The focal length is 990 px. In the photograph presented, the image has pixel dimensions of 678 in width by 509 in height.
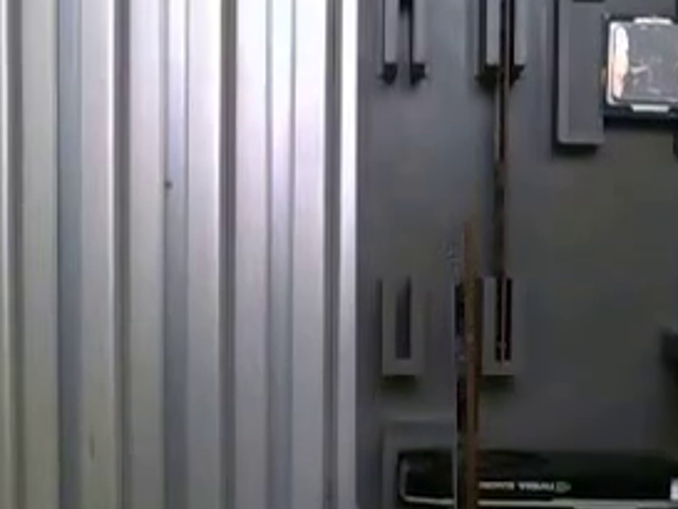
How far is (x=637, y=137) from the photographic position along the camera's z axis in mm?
365

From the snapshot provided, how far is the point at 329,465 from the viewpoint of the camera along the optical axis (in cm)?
37.1

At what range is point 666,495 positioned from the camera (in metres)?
0.29

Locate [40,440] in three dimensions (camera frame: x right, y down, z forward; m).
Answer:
(-0.112, 0.071, 0.373)

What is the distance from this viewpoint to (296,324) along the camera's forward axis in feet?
1.22

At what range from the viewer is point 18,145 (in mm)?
377

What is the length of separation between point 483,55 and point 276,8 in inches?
3.18

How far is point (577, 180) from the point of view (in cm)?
36.5

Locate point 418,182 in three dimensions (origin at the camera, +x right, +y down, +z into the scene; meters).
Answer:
(0.030, -0.026, 0.367)

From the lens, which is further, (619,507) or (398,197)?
(398,197)

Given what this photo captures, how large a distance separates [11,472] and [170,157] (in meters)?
0.13

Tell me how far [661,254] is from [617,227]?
0.02 m

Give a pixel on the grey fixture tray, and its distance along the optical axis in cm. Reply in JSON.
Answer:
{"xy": [597, 348], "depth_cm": 36.3}

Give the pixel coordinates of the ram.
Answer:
[463, 450]

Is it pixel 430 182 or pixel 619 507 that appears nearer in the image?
pixel 619 507

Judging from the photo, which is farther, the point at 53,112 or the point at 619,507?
the point at 53,112

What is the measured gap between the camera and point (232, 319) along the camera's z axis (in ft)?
1.23

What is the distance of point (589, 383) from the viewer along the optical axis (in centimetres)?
36.2

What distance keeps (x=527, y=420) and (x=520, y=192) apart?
0.280ft

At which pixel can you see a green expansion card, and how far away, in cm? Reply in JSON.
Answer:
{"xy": [671, 487], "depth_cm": 29.6}

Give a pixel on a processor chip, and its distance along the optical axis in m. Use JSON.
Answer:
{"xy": [649, 63], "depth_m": 0.354}
